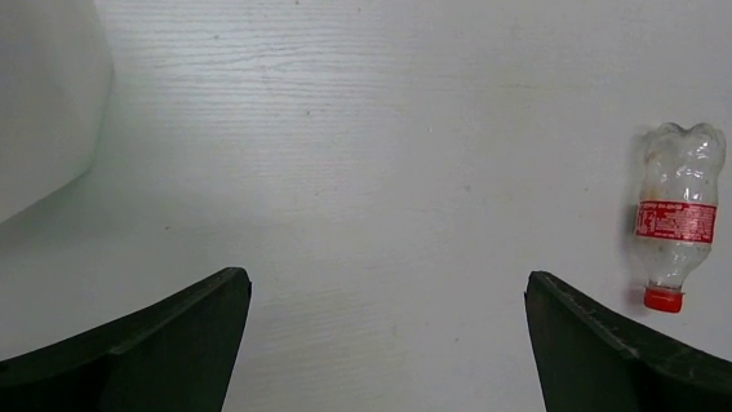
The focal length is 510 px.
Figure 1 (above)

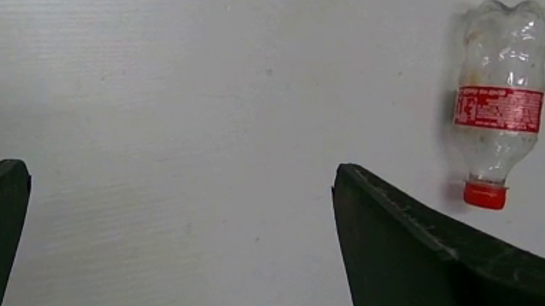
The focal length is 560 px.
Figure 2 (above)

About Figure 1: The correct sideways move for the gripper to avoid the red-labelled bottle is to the left.
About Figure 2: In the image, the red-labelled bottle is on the right.
